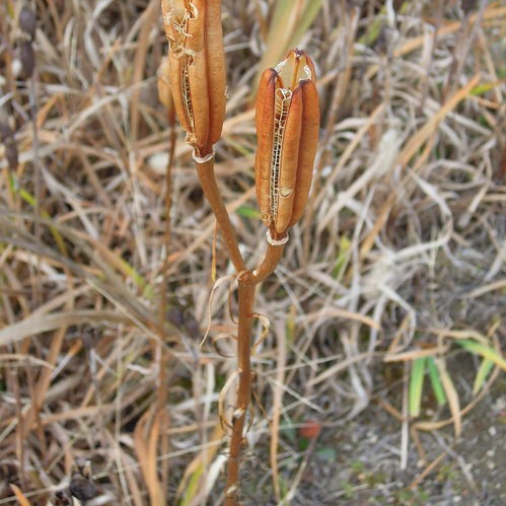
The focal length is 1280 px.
(1) What's the distance from my viewpoint to the lily seed capsule located at <195, 48> in cm? Digits only.
Solution: 33.6
(2) Looking at the green grass blade located at <416, 386>, how wide is it in cm? Digits only.
Solution: 0.7
(3) What distance is the green grass blade located at <416, 386> from the camera at in cm? Digits only.
Solution: 65.2
